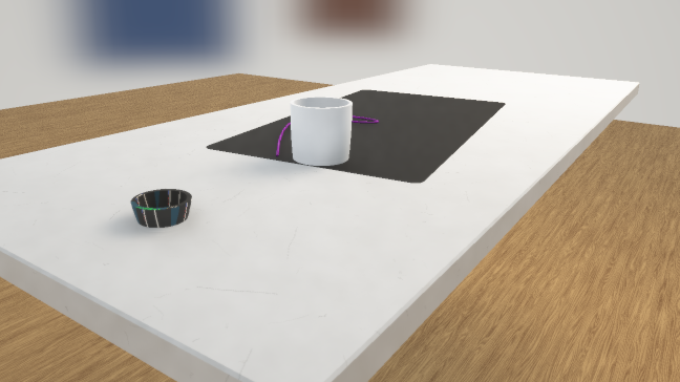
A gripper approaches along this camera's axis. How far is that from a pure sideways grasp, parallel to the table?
about 20°
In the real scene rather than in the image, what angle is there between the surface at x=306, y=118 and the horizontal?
about 89°
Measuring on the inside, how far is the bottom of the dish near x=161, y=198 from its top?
about 15 mm
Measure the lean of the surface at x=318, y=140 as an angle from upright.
about 2°
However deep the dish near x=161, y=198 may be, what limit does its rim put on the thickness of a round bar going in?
about 45 mm
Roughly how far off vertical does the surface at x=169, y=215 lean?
about 13°
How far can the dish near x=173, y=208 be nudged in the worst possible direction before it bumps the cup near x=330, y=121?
about 177 mm
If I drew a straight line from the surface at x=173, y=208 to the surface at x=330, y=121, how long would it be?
about 227 mm
